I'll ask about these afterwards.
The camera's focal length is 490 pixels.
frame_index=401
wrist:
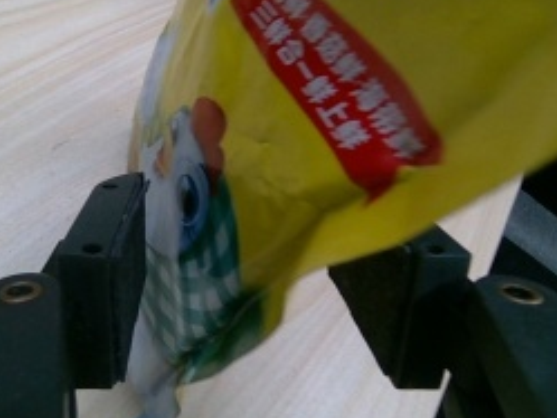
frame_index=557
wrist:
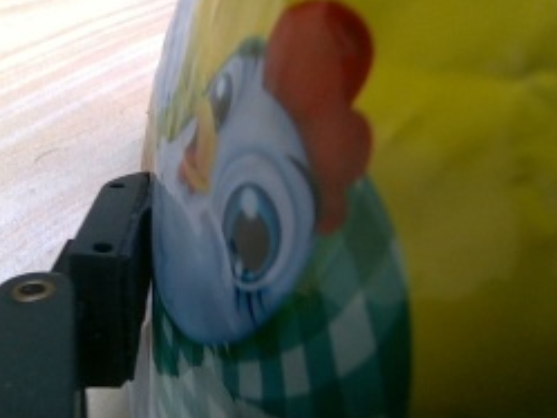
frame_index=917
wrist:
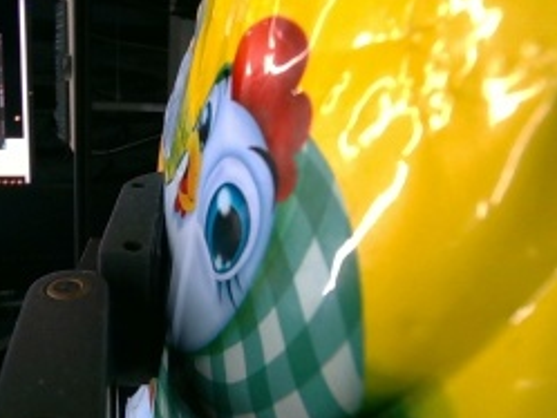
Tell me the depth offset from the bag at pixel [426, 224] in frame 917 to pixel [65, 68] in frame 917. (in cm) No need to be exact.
Around 130cm.

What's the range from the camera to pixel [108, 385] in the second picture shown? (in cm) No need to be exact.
Around 8cm.

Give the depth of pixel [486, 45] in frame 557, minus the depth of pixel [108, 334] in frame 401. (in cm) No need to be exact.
-3cm.

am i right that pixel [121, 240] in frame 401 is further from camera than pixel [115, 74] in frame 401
No.

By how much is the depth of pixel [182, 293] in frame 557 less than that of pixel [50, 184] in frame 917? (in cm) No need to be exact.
177cm.

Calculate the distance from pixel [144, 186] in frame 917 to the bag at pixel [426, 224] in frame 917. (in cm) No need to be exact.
Around 8cm.

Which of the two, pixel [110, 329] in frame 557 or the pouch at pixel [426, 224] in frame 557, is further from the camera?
Pixel [110, 329] in frame 557.

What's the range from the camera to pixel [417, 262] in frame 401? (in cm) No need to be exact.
Around 8cm.

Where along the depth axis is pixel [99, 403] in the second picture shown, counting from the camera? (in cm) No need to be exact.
Around 10cm.

